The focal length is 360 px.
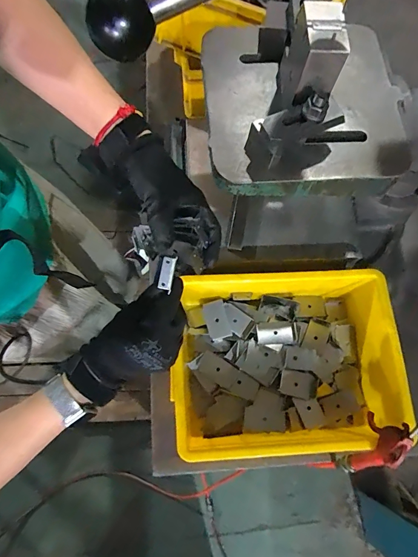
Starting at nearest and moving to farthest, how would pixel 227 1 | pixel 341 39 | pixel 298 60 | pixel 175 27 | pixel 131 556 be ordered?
pixel 341 39, pixel 298 60, pixel 227 1, pixel 175 27, pixel 131 556

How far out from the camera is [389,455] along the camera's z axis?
0.458 meters

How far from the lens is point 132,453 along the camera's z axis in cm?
122.3

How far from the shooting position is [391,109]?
0.468m

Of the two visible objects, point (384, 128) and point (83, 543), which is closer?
point (384, 128)

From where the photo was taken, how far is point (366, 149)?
1.466ft

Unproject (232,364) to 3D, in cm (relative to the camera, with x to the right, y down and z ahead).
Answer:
(3.9, 14.4, 59.9)

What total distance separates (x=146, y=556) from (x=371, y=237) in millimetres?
1196

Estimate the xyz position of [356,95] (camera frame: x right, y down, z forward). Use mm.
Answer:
(194, -241, 468)

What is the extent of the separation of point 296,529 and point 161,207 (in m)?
1.243

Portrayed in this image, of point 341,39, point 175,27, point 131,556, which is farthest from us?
point 131,556

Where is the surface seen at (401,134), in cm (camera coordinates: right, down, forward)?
(24.5, -18.3, 45.2)

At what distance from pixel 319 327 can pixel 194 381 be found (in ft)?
0.791

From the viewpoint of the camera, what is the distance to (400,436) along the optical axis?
0.451 meters

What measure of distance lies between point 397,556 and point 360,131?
1108mm

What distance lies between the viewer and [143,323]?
1.145 feet

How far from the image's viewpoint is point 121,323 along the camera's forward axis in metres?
0.358

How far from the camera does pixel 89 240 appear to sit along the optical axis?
2.549 feet

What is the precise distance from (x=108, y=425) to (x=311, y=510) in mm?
754

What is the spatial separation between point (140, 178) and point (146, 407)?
974 mm

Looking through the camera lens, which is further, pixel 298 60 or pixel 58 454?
pixel 58 454

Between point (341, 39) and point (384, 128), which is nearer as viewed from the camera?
point (341, 39)

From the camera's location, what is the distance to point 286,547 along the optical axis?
1.150 metres
